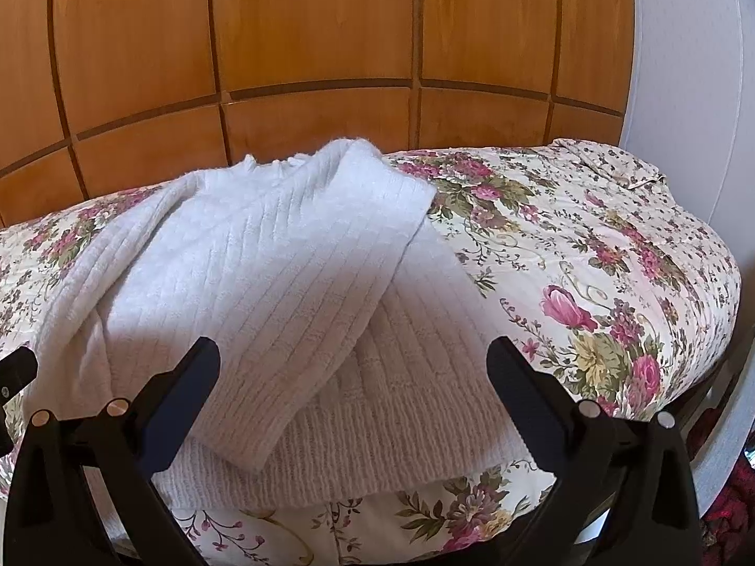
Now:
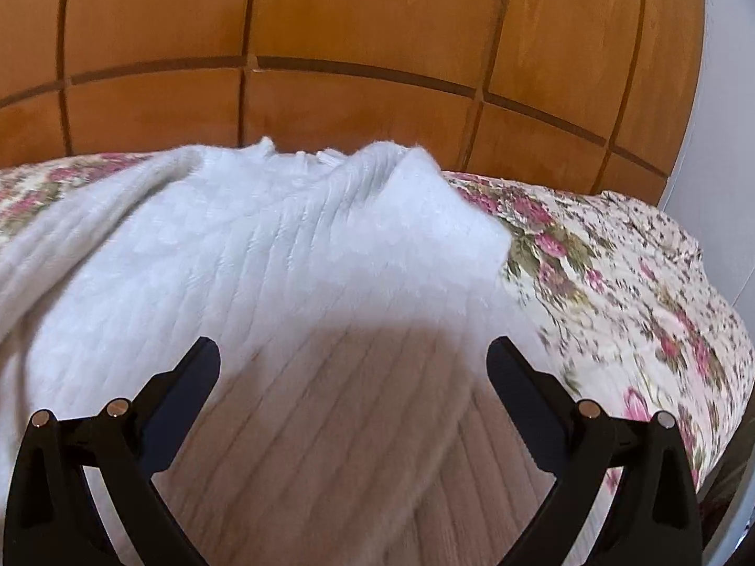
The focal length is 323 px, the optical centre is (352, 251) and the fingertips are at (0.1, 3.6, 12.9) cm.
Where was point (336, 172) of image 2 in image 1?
[299, 170]
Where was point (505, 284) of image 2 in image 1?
[435, 225]
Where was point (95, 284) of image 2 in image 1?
[147, 272]
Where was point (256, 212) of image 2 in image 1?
[246, 207]
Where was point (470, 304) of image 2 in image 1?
[397, 238]
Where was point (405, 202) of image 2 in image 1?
[350, 180]
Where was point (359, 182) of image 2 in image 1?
[317, 174]
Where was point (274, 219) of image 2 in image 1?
[259, 209]
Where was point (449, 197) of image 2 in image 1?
[383, 171]
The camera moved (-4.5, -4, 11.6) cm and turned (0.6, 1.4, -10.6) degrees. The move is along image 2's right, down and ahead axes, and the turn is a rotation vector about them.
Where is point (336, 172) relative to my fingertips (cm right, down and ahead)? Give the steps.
In image 1: (299, 170)
Lens distortion: too large to triangulate
Estimated depth ~ 30.8 cm
Right of the camera ~ -1.5 cm
Down from the camera ~ -7.7 cm
From the fingertips = (right, down, depth) - fingertips = (-1.5, -7.7, 30.8) - (0.1, 3.6, 12.9) = (-1.6, -11.3, 17.9) cm
Between the fingers? no
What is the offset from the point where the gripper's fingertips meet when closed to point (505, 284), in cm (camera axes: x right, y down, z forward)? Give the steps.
In image 1: (435, 225)
Lens distortion: too large to triangulate
Estimated depth ~ 28.0 cm
Right of the camera ~ 14.5 cm
Down from the camera ~ 3.2 cm
From the fingertips = (right, down, depth) - fingertips = (14.5, 3.2, 28.0) - (0.1, 3.6, 12.9) = (14.4, -0.4, 15.1) cm
Between the fingers? no
